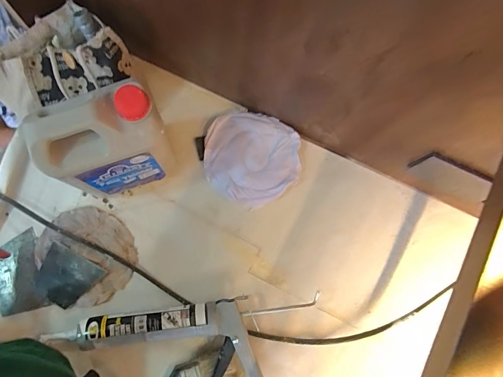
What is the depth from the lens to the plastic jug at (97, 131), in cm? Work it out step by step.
Opposite edges: (34, 165), (162, 120)
Actual size across the line of sight ≈ 21.5 cm
Apparent size = √((162 - 34)² + (165 - 120)²) = 136 px
Focal length ≈ 340 px
Distance = focal length · actual size / apparent size = 340 · 21.5 / 136 = 53.8 cm
